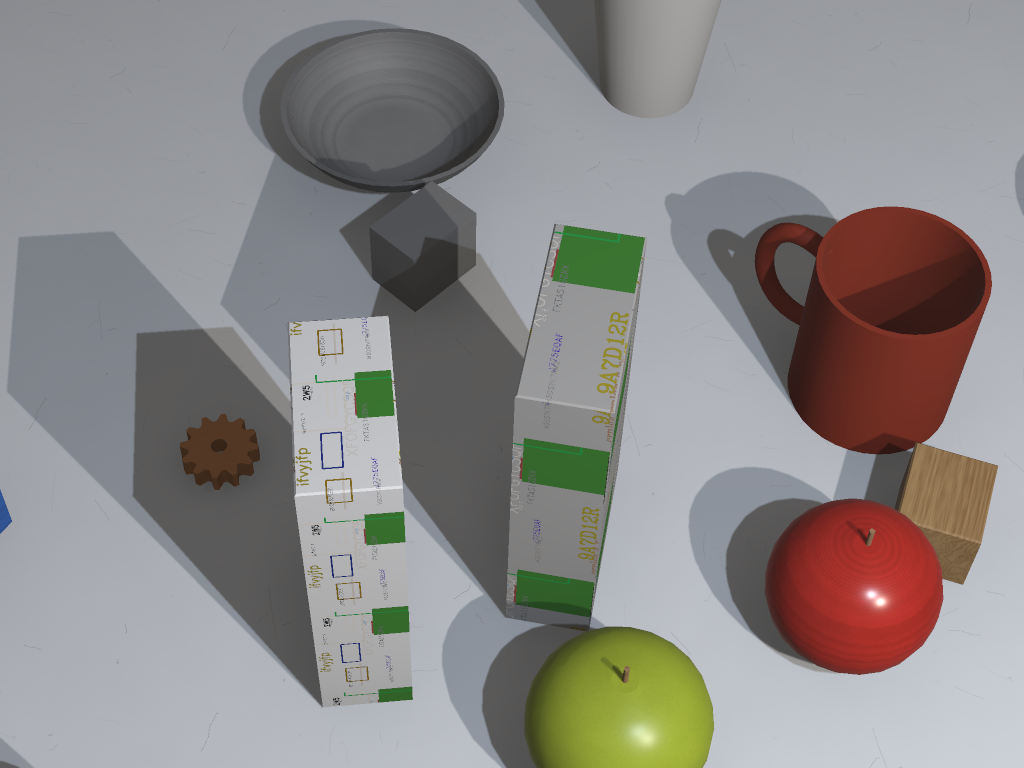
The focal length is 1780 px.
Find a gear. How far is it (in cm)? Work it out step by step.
Position in the image: (214, 461)
Edges: (182, 458), (257, 445)
Size in the image = sqrt((257 - 182)**2 + (458 - 445)**2) = 76 px
True size ~ 3.7 cm
Depth = focal length * true size / size in the image = 1780 * 3.7 / 76 = 86.7 cm
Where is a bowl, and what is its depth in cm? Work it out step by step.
Position in the image: (392, 109)
Edges: (281, 103), (502, 117)
Size in the image = sqrt((502 - 281)**2 + (117 - 103)**2) = 221 px
True size ~ 12.3 cm
Depth = focal length * true size / size in the image = 1780 * 12.3 / 221 = 99.1 cm
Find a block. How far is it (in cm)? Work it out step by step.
Position in the image: (423, 246)
Edges: (377, 281), (470, 209)
Size in the image = sqrt((470 - 377)**2 + (281 - 209)**2) = 118 px
True size ~ 6.4 cm
Depth = focal length * true size / size in the image = 1780 * 6.4 / 118 = 96.5 cm
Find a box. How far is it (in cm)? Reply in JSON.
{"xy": [571, 423], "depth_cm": 70.0}
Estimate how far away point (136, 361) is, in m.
0.918
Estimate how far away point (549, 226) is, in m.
0.980
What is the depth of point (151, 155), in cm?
100.6
